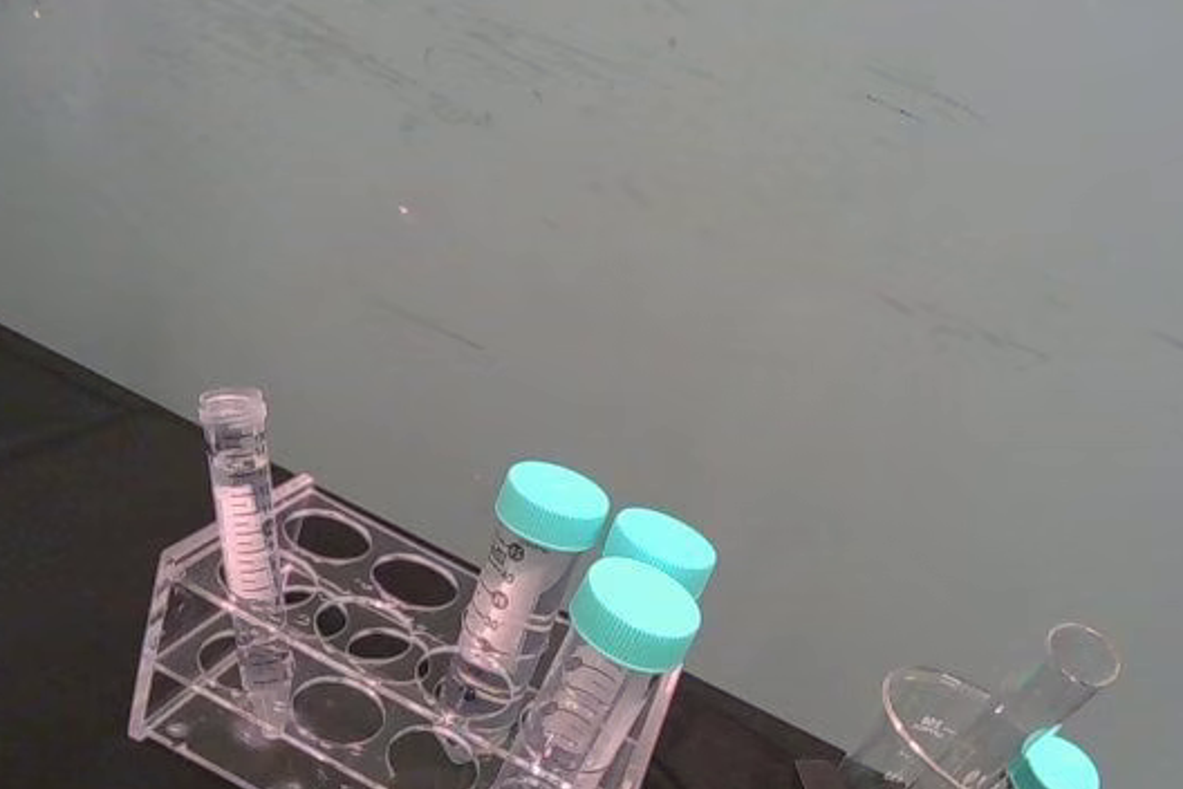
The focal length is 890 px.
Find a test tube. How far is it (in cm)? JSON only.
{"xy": [231, 411], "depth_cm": 24.8}
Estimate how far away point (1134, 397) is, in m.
0.640
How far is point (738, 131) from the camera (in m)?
0.658
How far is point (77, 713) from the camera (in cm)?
28.6
